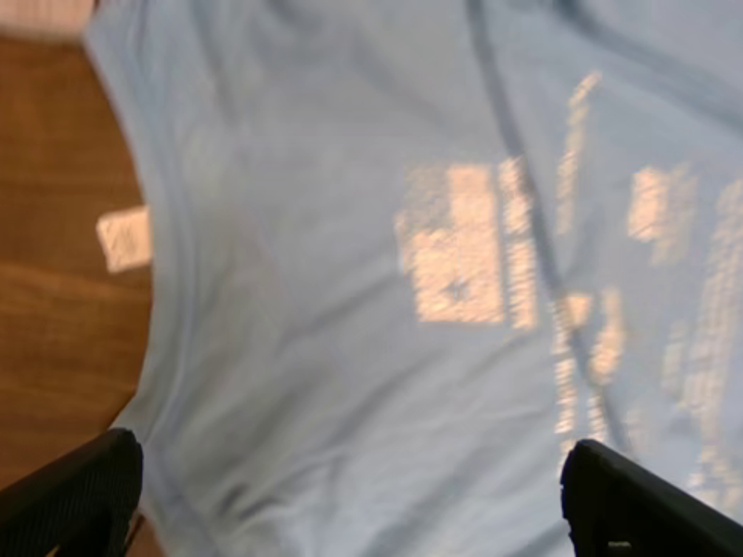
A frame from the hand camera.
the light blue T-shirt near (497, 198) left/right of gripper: right
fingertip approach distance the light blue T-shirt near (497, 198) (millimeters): 208
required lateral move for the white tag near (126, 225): left
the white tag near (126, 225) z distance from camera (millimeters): 250
